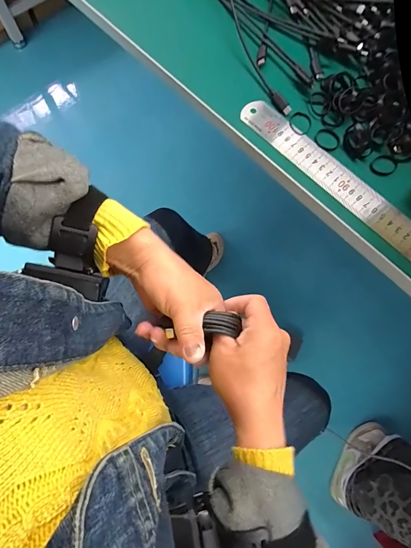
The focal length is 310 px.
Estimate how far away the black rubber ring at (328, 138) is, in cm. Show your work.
Endpoints: (318, 130), (337, 149)
True span ≈ 2.9 cm
Apparent span = √((337 - 318)² + (149 - 130)²) = 27 px
Depth = focal length · true span / apparent span = 310 · 2.9 / 27 = 33.3 cm
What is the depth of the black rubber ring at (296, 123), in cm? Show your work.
Endpoints: (299, 111), (299, 134)
True span ≈ 2.6 cm
Apparent span = 134 - 111 = 23 px
Depth = focal length · true span / apparent span = 310 · 2.6 / 23 = 35.0 cm
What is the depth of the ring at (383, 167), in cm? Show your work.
Endpoints: (369, 165), (397, 165)
True span ≈ 3.1 cm
Apparent span = 397 - 369 = 28 px
Depth = focal length · true span / apparent span = 310 · 3.1 / 28 = 34.3 cm
